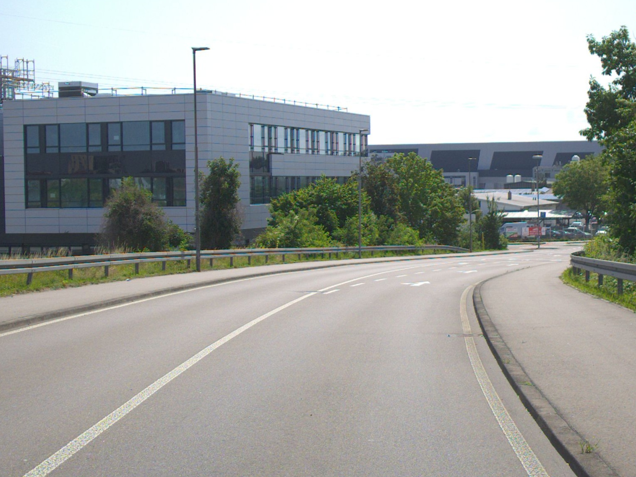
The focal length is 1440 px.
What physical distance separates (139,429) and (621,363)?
5918 millimetres

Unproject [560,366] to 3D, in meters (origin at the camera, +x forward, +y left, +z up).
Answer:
(14.58, -2.46, -1.30)

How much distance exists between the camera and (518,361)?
15079 mm

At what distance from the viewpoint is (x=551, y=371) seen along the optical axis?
1414cm

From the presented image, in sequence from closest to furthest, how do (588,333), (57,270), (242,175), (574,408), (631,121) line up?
(574,408) < (588,333) < (57,270) < (631,121) < (242,175)

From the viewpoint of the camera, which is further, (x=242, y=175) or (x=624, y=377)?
(x=242, y=175)

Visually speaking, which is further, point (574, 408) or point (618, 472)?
point (574, 408)

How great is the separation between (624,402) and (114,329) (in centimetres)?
1072

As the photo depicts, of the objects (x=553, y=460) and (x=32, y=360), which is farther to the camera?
(x=32, y=360)

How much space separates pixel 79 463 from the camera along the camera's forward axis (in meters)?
9.04

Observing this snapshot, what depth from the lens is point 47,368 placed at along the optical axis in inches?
595

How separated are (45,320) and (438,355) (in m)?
7.69

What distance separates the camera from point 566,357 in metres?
15.6

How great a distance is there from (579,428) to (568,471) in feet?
4.48

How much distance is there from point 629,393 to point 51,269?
22.9m

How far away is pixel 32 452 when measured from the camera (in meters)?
9.46

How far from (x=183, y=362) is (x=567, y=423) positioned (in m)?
6.17

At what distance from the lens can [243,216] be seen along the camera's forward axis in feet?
234

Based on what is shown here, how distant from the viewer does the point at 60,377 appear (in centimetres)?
1401

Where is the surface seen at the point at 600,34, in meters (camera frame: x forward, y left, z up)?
(52.11, -10.28, 7.36)

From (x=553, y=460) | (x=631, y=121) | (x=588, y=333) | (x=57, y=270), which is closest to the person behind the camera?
(x=553, y=460)

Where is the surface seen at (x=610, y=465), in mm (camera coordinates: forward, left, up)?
(8557, -1742, -1348)

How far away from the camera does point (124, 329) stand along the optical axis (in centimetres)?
2077
